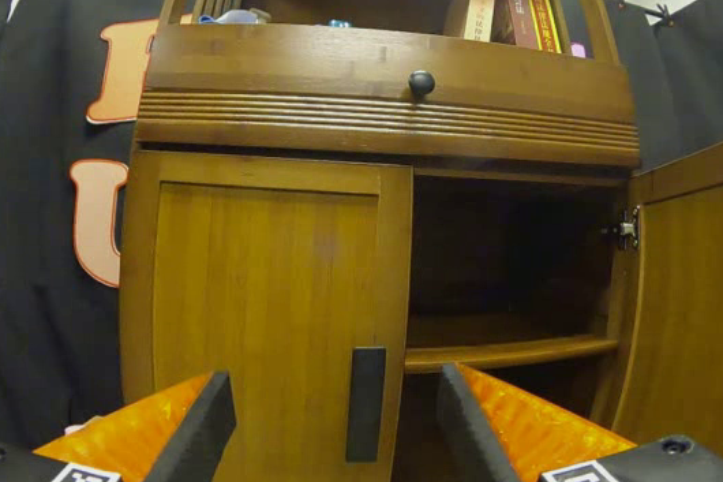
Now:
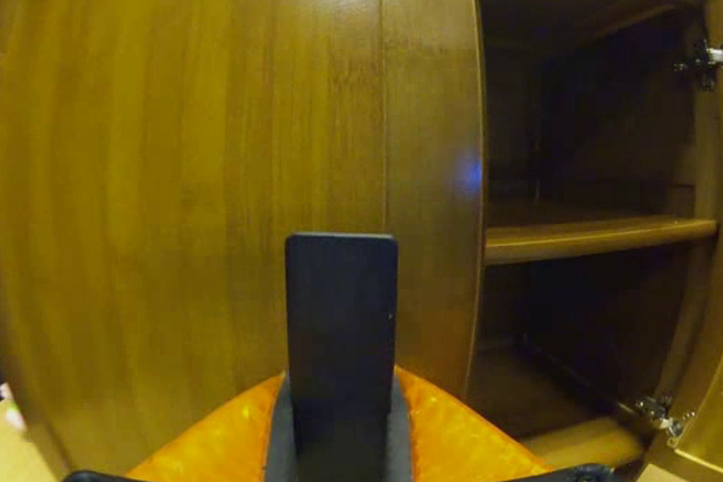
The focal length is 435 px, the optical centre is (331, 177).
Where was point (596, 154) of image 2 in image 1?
[548, 283]
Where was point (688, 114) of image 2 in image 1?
[608, 263]
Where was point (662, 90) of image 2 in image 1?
[593, 244]
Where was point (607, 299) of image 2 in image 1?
[551, 389]
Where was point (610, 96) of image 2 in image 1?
[560, 240]
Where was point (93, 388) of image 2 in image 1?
hidden
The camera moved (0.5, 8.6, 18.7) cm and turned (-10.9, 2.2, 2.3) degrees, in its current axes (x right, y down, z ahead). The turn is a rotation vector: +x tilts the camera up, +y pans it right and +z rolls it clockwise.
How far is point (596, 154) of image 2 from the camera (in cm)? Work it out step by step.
Match in image 1: (548, 283)
Lens distortion: too large to triangulate
Estimated depth ≈ 44.4 cm
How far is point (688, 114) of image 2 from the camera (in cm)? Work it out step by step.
Match in image 1: (608, 263)
Lens distortion: too large to triangulate
Estimated depth ≈ 29.5 cm
